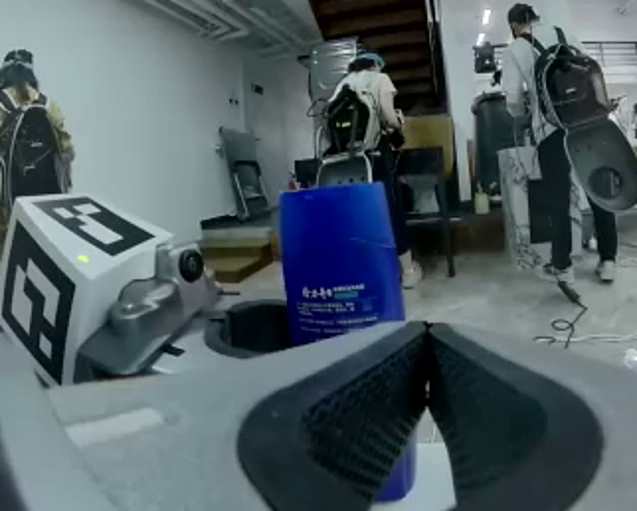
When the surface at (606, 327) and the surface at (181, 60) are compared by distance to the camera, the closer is the surface at (606, 327).
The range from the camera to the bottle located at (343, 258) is five inches.
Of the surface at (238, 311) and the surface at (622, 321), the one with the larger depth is the surface at (622, 321).
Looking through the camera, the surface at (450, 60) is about seventy-nine inches away.
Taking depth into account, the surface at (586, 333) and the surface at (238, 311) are fifty-three inches apart.
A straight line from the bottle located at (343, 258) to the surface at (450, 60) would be one hundred six inches long.
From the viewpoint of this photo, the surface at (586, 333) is thirty-six inches away.
